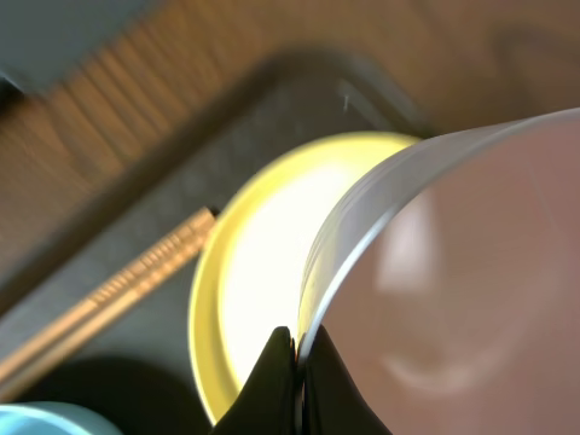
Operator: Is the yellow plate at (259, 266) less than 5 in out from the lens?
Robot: No.
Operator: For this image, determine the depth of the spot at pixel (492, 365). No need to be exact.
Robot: 5 in.
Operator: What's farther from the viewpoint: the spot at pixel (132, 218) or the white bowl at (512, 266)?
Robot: The spot at pixel (132, 218).
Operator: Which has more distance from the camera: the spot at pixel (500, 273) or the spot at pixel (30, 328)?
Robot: The spot at pixel (30, 328).
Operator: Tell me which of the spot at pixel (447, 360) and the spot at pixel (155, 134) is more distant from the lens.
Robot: The spot at pixel (155, 134).
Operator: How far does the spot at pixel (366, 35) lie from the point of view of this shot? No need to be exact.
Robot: 10 in.
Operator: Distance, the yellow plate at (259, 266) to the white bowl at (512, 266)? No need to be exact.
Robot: 5 in.
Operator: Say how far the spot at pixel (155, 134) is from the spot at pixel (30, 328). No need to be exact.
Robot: 5 in.
